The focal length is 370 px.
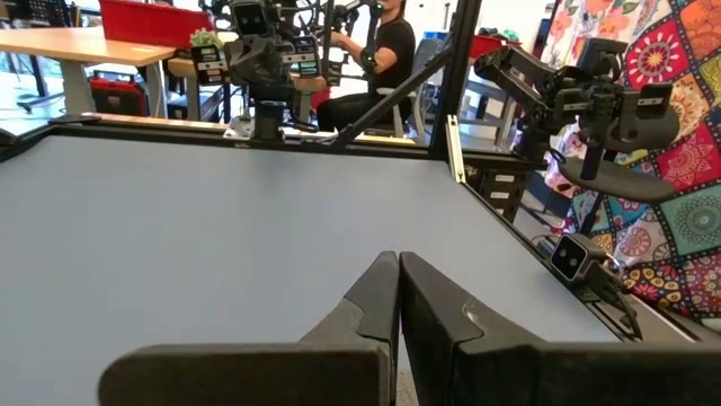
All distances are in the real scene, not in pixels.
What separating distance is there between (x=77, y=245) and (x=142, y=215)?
3.09 inches

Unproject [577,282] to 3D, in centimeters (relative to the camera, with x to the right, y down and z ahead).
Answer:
(24.0, 8.4, 40.6)

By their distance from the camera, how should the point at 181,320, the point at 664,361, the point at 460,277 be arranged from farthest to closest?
the point at 460,277 → the point at 181,320 → the point at 664,361

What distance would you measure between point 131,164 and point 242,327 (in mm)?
416

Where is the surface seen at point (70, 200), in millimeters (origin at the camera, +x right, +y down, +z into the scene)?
(-361, -8, 444)

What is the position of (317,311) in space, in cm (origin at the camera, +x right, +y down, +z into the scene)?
(-4.2, 9.4, 32.7)

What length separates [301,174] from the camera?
0.625 m

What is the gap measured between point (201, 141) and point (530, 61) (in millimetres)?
669

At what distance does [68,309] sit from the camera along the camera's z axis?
11.38 inches

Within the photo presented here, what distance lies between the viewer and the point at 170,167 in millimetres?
577

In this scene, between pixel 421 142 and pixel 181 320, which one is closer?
pixel 181 320

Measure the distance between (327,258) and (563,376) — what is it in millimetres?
378

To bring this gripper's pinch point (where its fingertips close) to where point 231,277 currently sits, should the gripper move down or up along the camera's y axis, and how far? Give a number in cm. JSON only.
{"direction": "down", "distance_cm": 5.0}

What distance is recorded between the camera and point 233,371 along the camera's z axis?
3.5 centimetres

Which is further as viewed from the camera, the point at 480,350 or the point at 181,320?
the point at 181,320

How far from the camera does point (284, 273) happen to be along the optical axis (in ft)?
1.220

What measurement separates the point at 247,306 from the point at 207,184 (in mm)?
280

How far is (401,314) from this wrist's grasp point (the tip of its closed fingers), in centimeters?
2.0

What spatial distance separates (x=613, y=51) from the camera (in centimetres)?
63.7

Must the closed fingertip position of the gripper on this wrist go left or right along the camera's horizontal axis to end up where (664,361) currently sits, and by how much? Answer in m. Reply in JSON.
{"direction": "right", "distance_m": 0.019}

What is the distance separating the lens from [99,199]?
0.457 meters

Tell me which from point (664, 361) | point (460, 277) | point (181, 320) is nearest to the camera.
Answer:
point (664, 361)

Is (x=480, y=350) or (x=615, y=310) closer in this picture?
(x=480, y=350)

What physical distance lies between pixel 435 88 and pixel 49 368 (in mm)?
780

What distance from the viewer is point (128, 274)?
0.338 meters

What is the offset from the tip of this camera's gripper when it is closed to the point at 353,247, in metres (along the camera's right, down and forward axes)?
(-0.023, 0.029, 0.327)

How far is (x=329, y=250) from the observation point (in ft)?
1.382
